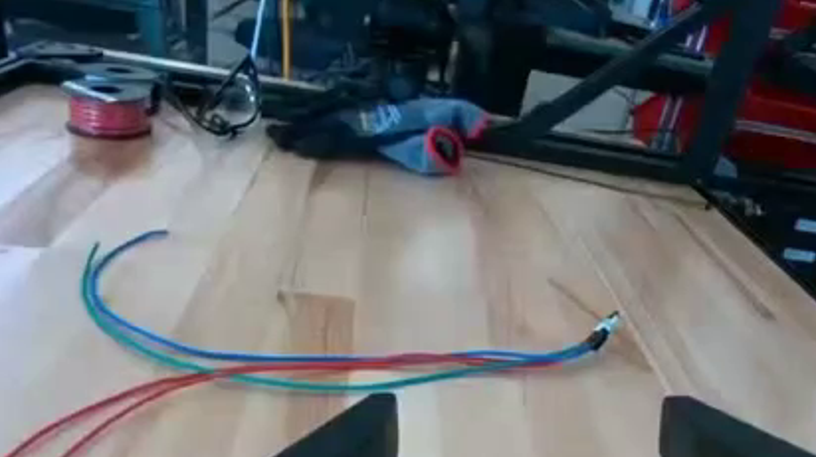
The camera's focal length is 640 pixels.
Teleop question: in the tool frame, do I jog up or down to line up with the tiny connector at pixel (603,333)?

down

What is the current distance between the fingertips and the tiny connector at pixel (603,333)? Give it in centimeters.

31 centimetres

